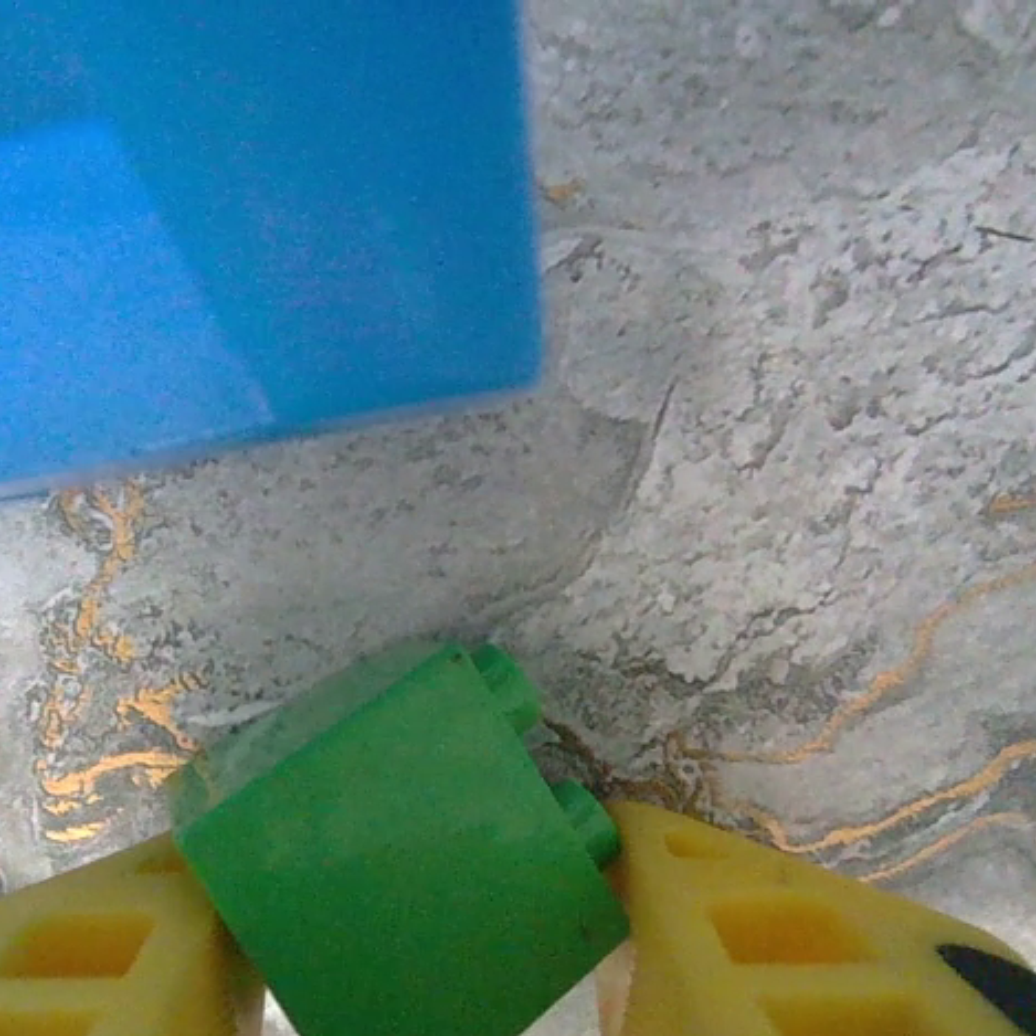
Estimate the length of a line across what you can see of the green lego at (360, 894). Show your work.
Real span ≈ 2.9 cm
Opposite edges: (253, 958), (547, 786)
Span in pixels = √((547 − 253)² + (958 − 786)²) = 341 px
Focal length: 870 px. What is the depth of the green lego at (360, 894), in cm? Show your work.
Distance = focal length × real span / span in pixels = 870 × 2.9 / 341 = 7.4 cm
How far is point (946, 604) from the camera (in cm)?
9.0
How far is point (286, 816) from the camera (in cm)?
7.4
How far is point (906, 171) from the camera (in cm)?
8.5
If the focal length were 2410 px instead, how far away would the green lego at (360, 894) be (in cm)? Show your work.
Distance = focal length × real span / span in pixels = 2410 × 2.9 / 341 = 20.5 cm
